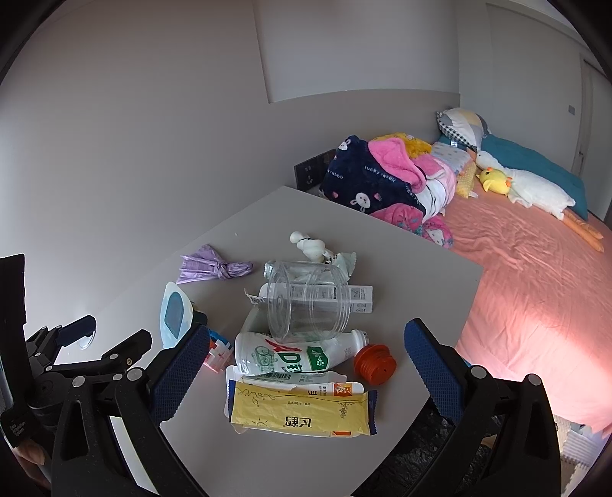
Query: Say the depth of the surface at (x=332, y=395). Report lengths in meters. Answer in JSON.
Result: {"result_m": 0.198}
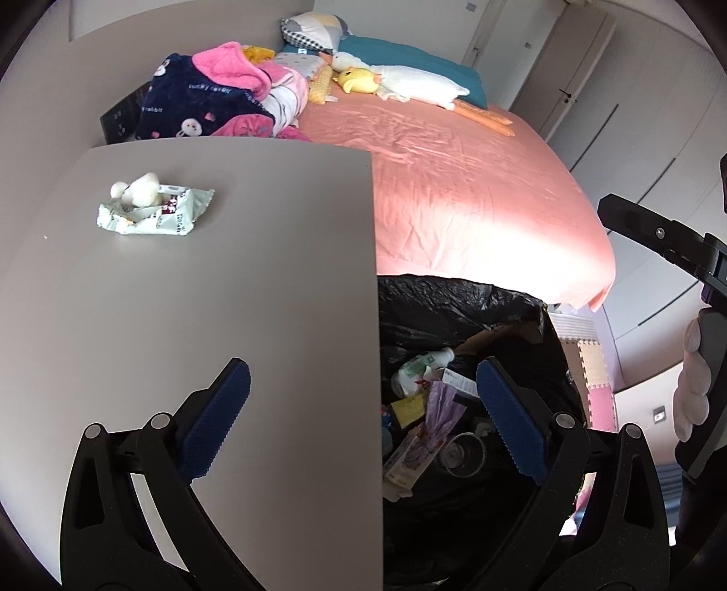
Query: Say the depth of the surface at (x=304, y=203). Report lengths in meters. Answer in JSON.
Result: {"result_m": 0.271}
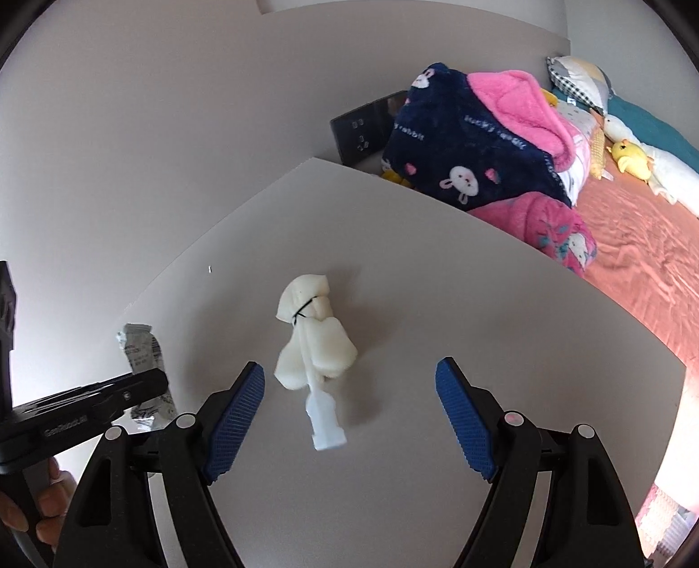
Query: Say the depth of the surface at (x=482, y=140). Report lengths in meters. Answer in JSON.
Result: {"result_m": 0.281}
